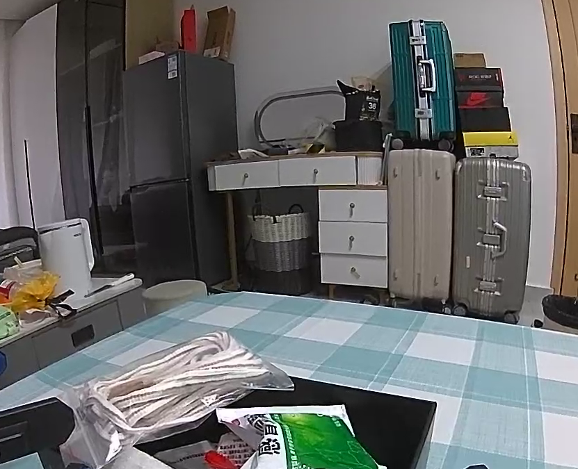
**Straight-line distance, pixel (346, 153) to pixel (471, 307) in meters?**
0.91

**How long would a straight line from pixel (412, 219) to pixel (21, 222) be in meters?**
3.07

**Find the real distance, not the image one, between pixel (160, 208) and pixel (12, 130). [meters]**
1.88

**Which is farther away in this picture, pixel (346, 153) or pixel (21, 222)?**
pixel (21, 222)

